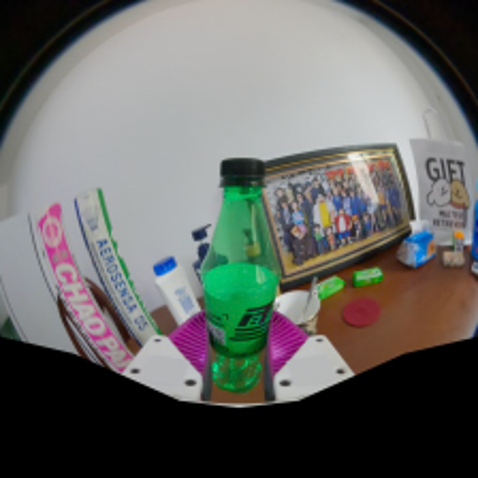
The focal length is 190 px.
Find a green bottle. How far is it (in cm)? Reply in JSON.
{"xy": [240, 272], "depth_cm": 9.9}
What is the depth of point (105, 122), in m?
0.45
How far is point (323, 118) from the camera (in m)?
0.49
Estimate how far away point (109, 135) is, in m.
0.47
